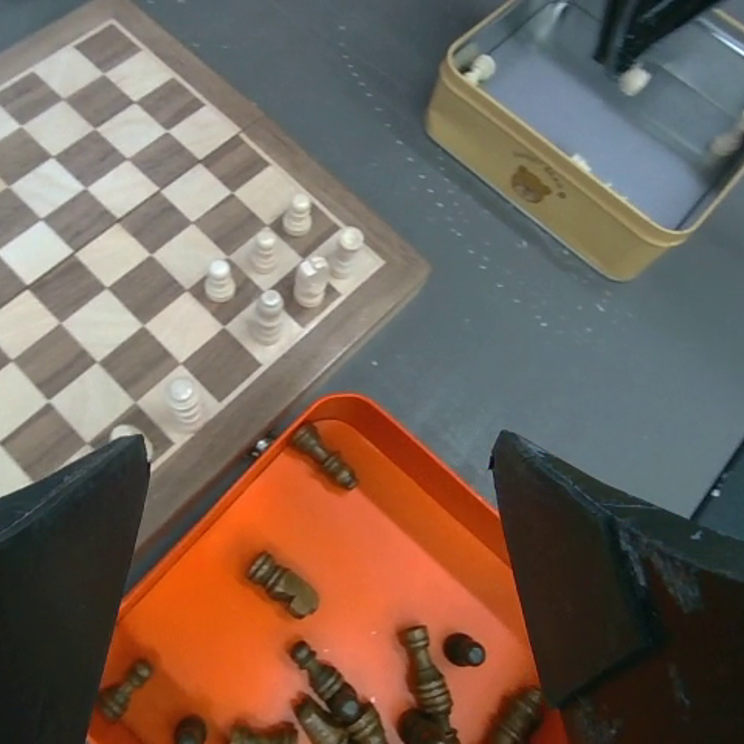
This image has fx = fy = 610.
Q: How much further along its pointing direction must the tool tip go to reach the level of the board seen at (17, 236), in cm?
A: Along the gripper's pointing direction, the board seen at (17, 236) lies ahead of the fingertips by 18.8 centimetres.
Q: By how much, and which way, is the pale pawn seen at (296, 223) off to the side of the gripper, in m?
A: The sideways correction needed to align the end effector with the pale pawn seen at (296, 223) is 0.012 metres left.
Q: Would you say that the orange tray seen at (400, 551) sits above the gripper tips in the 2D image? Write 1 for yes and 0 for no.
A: 0.
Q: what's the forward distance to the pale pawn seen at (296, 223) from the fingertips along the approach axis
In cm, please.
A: The forward offset of the pale pawn seen at (296, 223) from the gripper's fingertips along the approach axis is 20.2 centimetres.
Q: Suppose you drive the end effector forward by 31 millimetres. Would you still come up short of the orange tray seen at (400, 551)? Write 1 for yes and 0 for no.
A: 1
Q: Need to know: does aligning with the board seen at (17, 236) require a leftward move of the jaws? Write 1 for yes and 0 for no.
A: 1
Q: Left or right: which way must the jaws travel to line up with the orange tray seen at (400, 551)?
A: To bring the tool in line with the orange tray seen at (400, 551), nudge it right.
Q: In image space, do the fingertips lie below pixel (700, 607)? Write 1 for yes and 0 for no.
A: 0.
